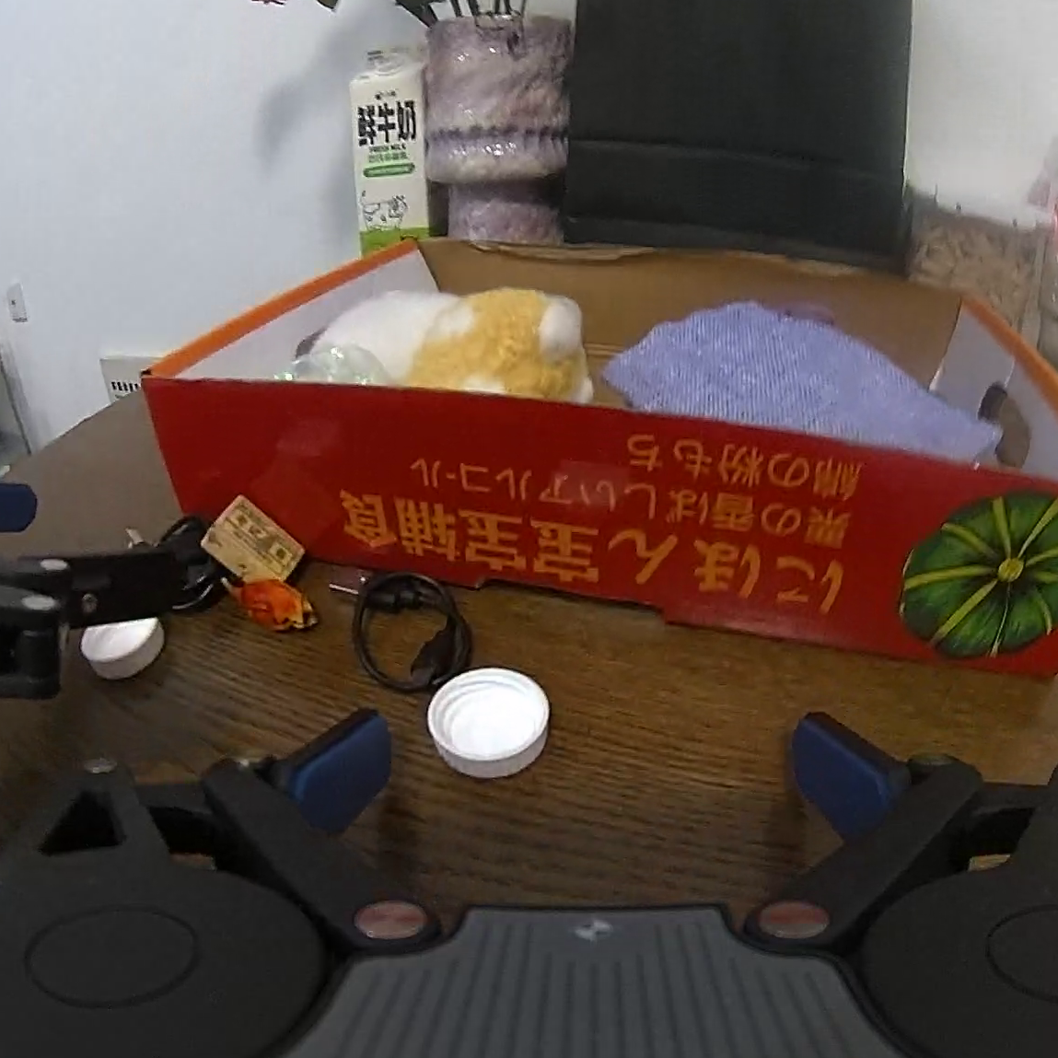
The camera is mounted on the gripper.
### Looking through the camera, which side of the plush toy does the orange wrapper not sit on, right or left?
Right

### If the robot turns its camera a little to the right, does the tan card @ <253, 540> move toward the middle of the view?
No

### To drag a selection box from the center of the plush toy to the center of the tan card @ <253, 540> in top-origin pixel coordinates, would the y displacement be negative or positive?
Positive

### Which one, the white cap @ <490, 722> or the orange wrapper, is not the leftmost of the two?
The white cap

